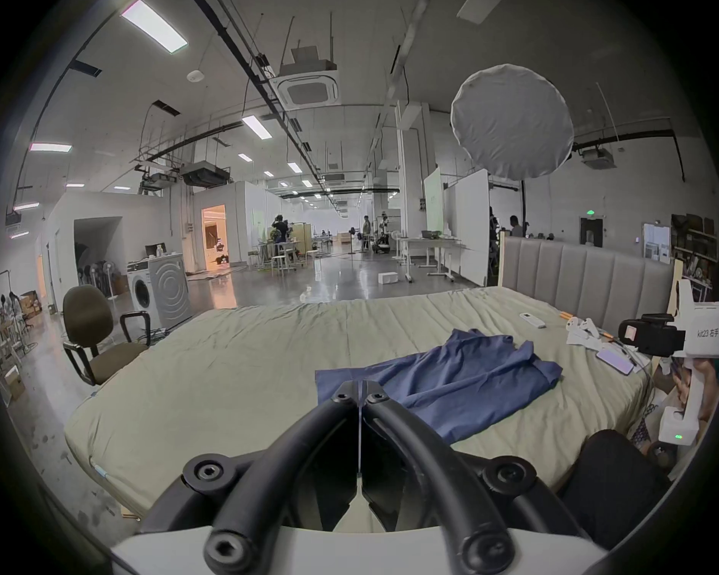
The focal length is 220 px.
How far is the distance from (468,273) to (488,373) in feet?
10.698

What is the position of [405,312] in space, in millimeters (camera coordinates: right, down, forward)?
(219, 119, 1013)

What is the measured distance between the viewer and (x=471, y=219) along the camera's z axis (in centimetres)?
308.0

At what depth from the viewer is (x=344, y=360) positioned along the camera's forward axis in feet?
2.112

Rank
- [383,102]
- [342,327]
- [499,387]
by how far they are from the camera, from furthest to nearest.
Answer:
[383,102] > [342,327] > [499,387]

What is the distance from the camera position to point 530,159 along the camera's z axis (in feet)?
3.204

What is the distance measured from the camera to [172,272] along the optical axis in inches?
77.09

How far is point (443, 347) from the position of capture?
2.076 ft

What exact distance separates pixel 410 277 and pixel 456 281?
81.2 cm

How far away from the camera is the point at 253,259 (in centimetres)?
642.1

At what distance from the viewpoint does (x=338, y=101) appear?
9.385 ft

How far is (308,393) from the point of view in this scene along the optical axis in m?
0.489

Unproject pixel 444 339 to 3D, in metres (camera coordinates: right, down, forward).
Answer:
(0.305, 0.185, 0.724)

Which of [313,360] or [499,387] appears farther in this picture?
[313,360]

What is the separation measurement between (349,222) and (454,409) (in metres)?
7.876

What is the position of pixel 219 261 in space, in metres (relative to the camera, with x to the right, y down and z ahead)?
(-4.805, -0.885, 6.420)

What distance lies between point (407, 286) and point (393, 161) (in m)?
5.825

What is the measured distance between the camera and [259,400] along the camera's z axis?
17.85 inches

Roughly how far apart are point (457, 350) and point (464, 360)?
0.133ft

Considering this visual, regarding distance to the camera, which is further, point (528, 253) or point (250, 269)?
point (250, 269)

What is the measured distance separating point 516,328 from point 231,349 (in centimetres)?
111.4

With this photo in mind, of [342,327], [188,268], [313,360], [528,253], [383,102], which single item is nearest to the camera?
[313,360]
